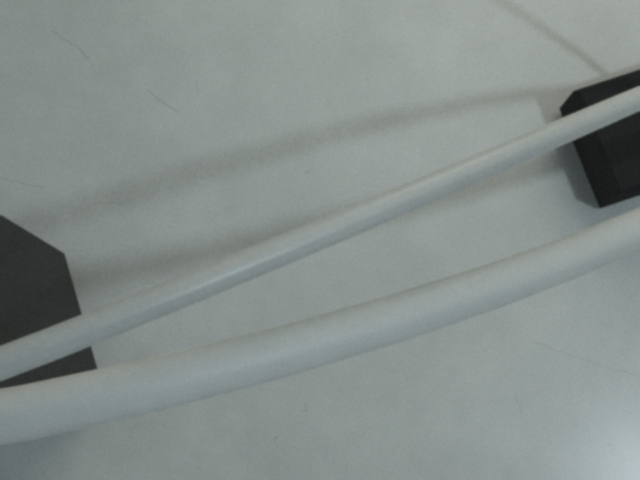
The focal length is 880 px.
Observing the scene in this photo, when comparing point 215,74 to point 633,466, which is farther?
point 215,74

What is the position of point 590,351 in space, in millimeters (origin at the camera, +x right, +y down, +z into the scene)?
(120, 49, 391)

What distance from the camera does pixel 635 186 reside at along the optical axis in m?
0.38

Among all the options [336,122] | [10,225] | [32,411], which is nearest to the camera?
[32,411]

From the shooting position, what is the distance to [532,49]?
41.8 cm

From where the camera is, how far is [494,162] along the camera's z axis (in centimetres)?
16.8

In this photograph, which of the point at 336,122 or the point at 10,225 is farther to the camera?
the point at 336,122

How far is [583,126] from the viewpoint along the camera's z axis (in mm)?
182

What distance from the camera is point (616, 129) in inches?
15.03

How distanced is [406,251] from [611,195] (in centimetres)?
9.2

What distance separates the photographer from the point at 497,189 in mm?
405

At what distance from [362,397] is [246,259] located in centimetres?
25.2

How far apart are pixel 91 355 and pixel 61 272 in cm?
3.8

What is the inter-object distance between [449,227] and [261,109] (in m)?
0.10

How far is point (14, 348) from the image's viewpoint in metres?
0.14

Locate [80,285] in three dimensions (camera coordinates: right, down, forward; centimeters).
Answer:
(-10.8, 2.0, 39.6)

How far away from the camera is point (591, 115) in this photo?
18.4cm

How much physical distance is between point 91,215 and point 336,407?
0.14 metres

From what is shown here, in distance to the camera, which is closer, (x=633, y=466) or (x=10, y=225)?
(x=10, y=225)

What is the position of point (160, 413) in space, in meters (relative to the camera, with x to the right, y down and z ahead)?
(-0.070, 0.076, 0.386)

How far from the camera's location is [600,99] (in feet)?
1.26

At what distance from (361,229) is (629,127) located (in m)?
0.26

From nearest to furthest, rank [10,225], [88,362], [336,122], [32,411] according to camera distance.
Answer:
[32,411] → [10,225] → [88,362] → [336,122]
